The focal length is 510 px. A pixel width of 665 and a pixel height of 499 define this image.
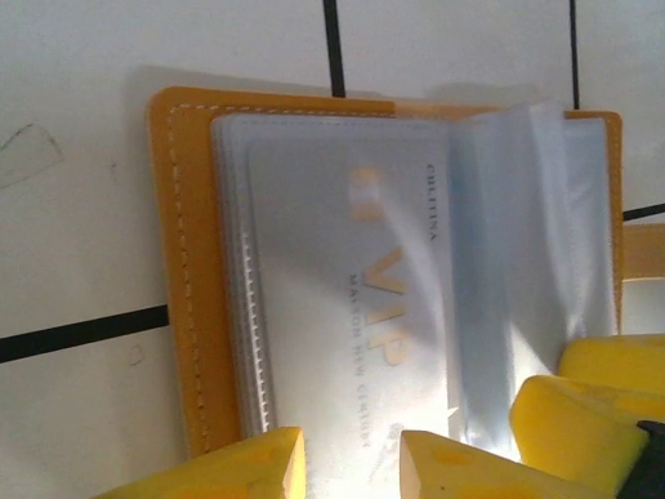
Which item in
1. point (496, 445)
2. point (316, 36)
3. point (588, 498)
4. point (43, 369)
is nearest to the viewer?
point (588, 498)

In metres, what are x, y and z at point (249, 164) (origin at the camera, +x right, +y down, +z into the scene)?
(-0.015, -0.016, 0.094)

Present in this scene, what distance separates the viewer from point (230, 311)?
95 millimetres

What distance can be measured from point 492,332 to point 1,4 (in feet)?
0.41

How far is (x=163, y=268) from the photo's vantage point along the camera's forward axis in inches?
3.76

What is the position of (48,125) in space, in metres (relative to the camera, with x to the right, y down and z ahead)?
(-0.047, -0.020, 0.085)

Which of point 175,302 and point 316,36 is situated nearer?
point 175,302

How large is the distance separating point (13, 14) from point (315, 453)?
0.308 feet

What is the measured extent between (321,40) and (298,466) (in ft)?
0.29

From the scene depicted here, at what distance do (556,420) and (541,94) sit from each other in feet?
0.33

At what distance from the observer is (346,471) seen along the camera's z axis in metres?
0.11

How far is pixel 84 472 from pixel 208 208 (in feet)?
0.17

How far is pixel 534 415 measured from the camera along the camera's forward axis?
4.66 inches

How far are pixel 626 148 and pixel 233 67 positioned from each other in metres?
0.16

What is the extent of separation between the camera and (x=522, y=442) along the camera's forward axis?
0.12 metres

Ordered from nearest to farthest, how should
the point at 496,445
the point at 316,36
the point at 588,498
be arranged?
1. the point at 588,498
2. the point at 316,36
3. the point at 496,445

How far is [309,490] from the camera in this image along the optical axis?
102mm

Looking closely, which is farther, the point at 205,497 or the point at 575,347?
the point at 575,347

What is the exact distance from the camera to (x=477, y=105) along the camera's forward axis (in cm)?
14.4

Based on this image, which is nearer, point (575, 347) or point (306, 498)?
point (306, 498)

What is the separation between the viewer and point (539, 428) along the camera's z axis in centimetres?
11.6

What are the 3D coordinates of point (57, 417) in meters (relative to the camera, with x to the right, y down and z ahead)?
(-0.047, 0.029, 0.086)

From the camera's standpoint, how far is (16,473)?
8.3cm
